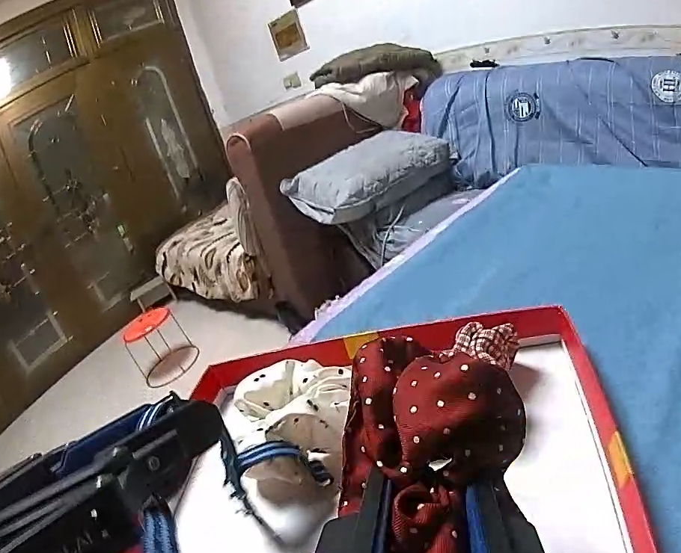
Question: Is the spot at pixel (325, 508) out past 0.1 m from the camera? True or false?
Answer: true

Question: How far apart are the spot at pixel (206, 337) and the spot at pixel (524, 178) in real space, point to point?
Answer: 2.20 m

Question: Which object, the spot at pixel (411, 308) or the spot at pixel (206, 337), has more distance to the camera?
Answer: the spot at pixel (206, 337)

